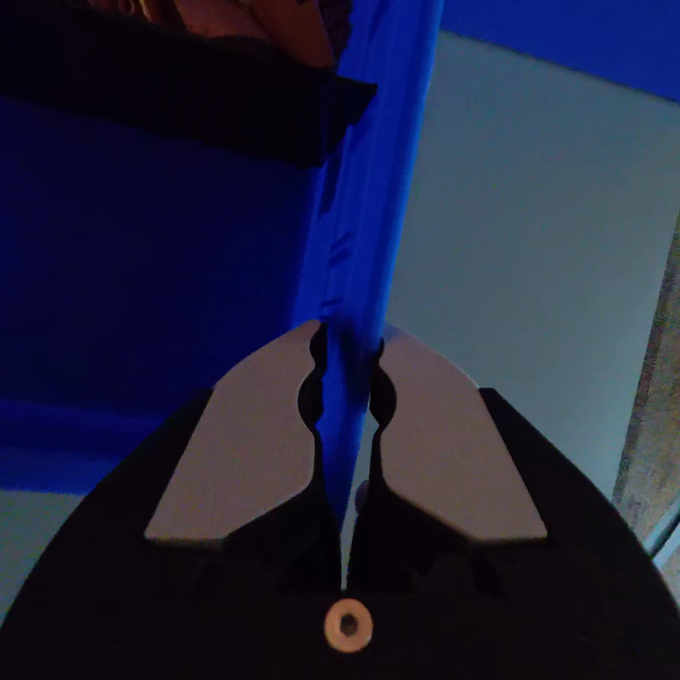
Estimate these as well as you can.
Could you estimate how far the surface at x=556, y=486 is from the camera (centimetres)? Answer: 6.9
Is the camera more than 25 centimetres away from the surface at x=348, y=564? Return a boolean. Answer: False
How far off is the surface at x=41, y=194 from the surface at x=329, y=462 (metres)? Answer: 0.172
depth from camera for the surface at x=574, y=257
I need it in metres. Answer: 0.229
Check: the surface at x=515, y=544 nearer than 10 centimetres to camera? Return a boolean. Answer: True
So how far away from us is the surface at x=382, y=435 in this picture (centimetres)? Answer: 8.2
